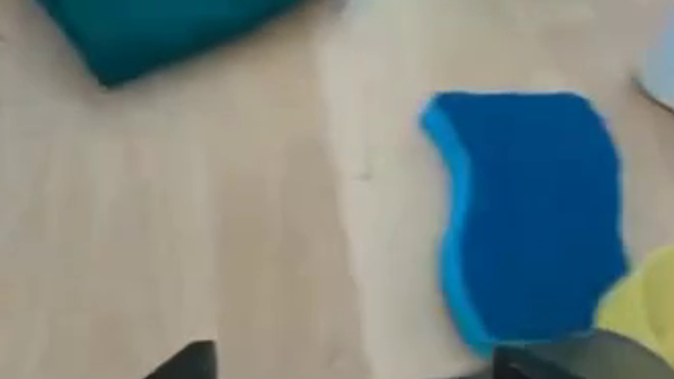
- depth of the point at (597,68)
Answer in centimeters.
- 31.4cm
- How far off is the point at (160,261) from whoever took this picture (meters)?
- 0.226m
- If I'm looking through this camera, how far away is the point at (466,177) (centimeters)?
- 24.7cm
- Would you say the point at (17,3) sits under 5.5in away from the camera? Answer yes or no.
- no
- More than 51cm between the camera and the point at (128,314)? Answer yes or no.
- no
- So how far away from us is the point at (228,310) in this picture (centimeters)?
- 21.9cm
